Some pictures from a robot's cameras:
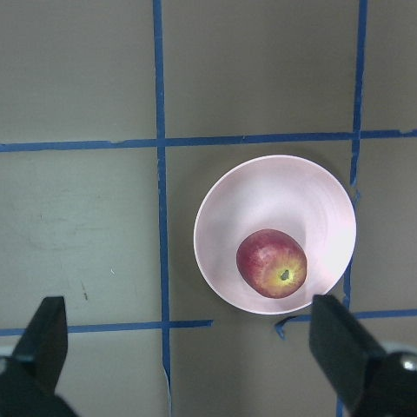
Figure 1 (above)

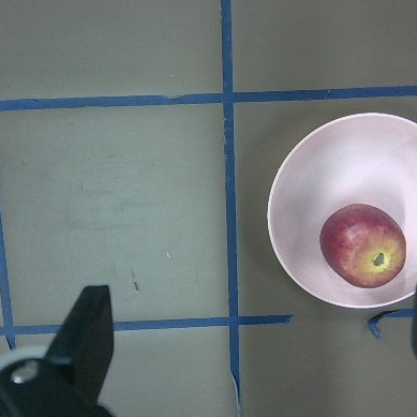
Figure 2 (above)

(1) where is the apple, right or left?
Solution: Right.
